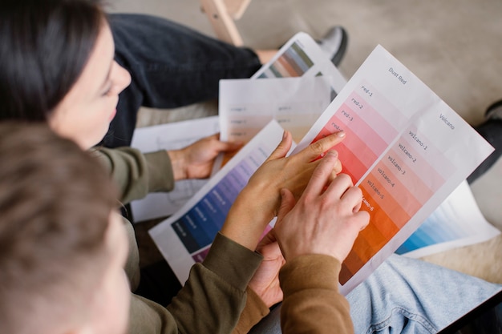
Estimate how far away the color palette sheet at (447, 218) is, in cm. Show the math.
Edges: (396, 252), (475, 200)
Actual size ≈ 15.2 cm
Size in the image = √((475 − 396)² + (252 − 200)²) = 95 px
Focal length ≈ 460 px
Depth = focal length × actual size ÷ size in the image = 460 × 15.2 ÷ 95 = 73.6 cm
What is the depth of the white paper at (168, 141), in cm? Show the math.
Edges: (168, 123), (168, 216)
Actual size ≈ 17.8 cm
Size in the image = 216 − 123 = 93 px
Depth = focal length × actual size ÷ size in the image = 460 × 17.8 ÷ 93 = 88.0 cm
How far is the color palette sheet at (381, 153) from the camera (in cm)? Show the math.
Edges: (488, 143), (340, 291)
Actual size ≈ 22.8 cm
Size in the image = √((488 − 340)² + (291 − 143)²) = 209 px
Depth = focal length × actual size ÷ size in the image = 460 × 22.8 ÷ 209 = 50.2 cm
